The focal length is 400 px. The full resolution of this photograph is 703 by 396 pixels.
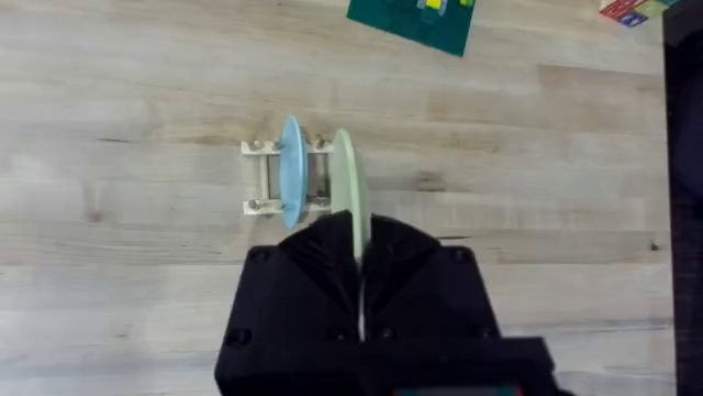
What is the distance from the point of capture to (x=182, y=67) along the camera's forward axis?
0.46 m

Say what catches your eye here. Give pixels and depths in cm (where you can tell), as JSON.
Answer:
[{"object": "wooden dish rack", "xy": [263, 207], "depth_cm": 45.3}, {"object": "pale blue plate", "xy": [290, 171]}, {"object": "cream plate", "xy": [346, 188]}]

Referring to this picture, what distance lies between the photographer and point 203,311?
44.7 centimetres

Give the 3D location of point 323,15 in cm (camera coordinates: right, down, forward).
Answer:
(-4.1, -21.8, 49.8)

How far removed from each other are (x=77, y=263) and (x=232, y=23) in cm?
31.7

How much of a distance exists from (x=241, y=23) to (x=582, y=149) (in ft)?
1.57

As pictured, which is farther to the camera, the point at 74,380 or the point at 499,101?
the point at 499,101

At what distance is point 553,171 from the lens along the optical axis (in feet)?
1.79

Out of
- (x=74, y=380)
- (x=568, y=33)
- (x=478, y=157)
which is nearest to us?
(x=74, y=380)

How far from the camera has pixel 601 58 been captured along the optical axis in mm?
575

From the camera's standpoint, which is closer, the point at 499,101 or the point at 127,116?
the point at 127,116

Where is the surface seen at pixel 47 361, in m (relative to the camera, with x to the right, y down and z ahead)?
(-0.319, 0.175, 0.414)

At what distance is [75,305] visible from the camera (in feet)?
1.39

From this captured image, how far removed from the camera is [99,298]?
16.82 inches

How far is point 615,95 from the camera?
0.57 m

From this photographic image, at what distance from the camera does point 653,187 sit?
57.6cm

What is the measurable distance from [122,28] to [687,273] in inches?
81.23

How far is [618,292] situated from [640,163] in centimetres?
18.6
